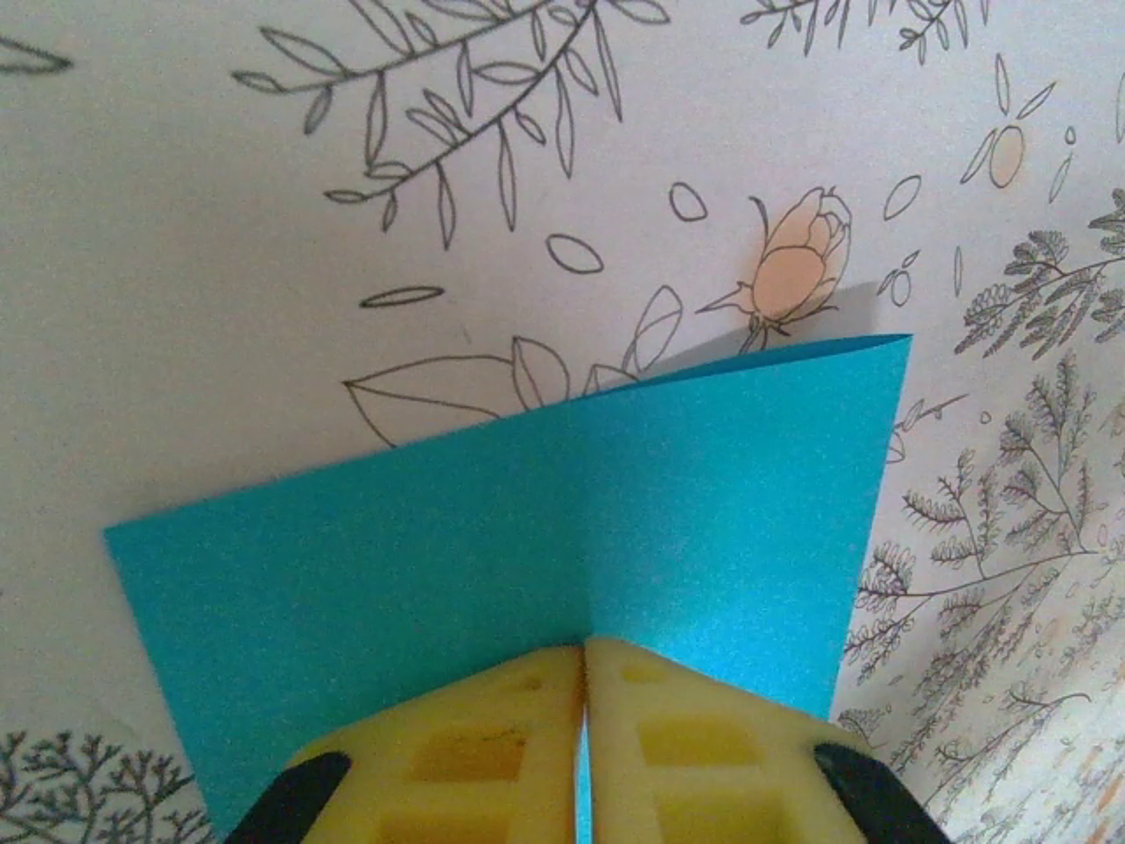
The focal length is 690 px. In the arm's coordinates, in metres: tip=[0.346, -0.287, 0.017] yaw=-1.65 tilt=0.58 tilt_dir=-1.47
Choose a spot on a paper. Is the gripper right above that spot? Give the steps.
Paper: pixel (528, 545)
Spot straight below the gripper: (580, 672)
Offset right in the picture ~ -0.009 m
Offset up in the picture ~ 0.023 m
Picture right, in the arm's axes = (cos(yaw), sin(yaw)) = (cos(-1.65), sin(-1.65)) = (-0.079, -0.997)
Picture up, in the arm's axes = (-sin(yaw), cos(yaw)) = (0.997, -0.079)
Move = offset right * picture right + offset up * picture up = -0.009 * (-0.079, -0.997) + 0.023 * (0.997, -0.079) = (0.024, 0.007) m
Goal = tip + move = (0.346, -0.287) + (0.024, 0.007) = (0.370, -0.280) m
Distance to move = sqrt(0.024**2 + 0.007**2) = 0.025 m
Lined up (within 0.02 m)? 0.025 >= 0.02, so no
